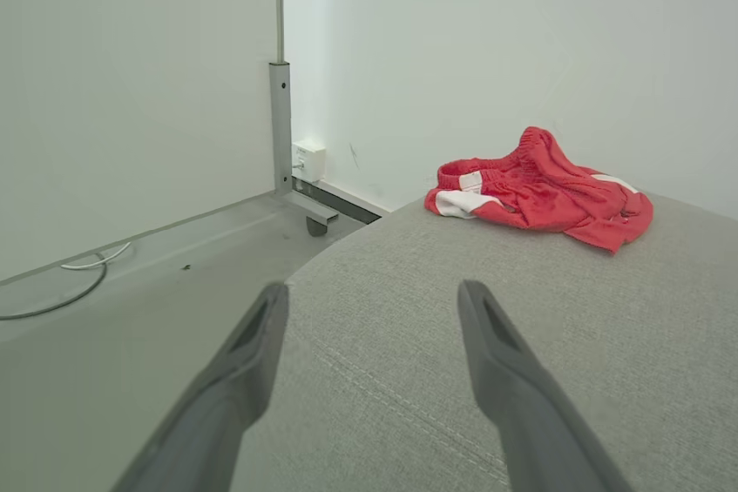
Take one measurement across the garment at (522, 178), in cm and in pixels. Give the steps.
Actual size ≈ 20.7 cm
Endpoints: (451, 163), (651, 207)
Apparent size = √((651 - 451)² + (207 - 163)²) = 205 px
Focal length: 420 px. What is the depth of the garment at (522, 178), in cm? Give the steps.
Depth = focal length · actual size / apparent size = 420 · 20.7 / 205 = 42.4 cm
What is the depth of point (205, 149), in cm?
84.8
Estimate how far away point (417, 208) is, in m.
0.454
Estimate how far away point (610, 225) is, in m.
0.371
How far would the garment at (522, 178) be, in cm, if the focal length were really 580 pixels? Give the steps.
Depth = focal length · actual size / apparent size = 580 · 20.7 / 205 = 58.6 cm
